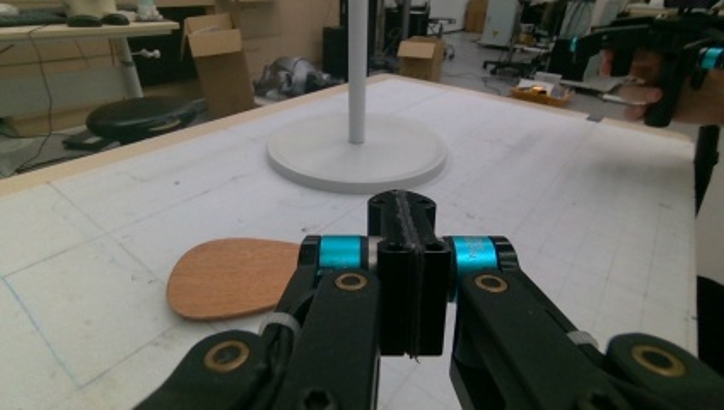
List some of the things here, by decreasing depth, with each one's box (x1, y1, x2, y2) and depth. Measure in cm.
cardboard box: [398, 36, 446, 82], 292.3 cm
cardboard box: [511, 87, 574, 108], 284.8 cm
cardboard box: [184, 14, 254, 118], 203.5 cm
black round stool: [85, 96, 196, 145], 109.1 cm
white round-base stand: [268, 114, 447, 193], 41.1 cm
wooden paddle: [167, 239, 299, 319], 24.3 cm

